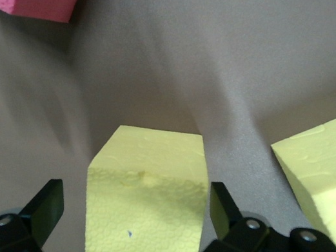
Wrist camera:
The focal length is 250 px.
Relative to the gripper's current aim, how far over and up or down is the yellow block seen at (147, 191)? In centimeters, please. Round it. right: 1 cm, up: 2 cm
